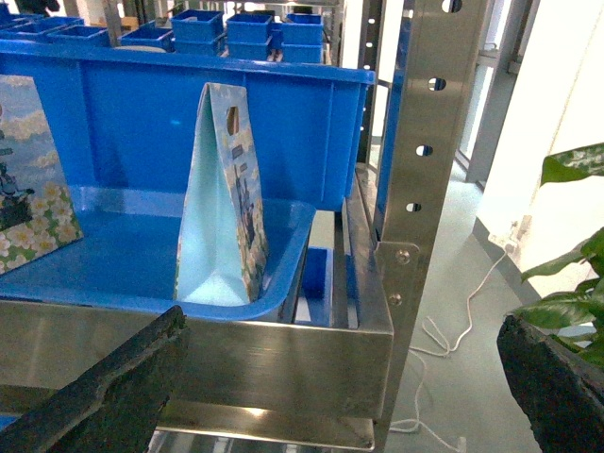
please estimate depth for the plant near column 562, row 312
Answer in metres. Depth: 0.910 m.
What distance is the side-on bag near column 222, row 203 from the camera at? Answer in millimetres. Depth: 258 mm.
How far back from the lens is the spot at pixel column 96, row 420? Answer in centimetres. Maybe 6.6 cm.
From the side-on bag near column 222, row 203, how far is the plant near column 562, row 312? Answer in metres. About 0.958 m, straight-line.
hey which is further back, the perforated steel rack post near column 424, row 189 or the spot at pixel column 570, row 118 Probably the spot at pixel column 570, row 118.
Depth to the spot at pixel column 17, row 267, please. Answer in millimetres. Depth: 321 mm.
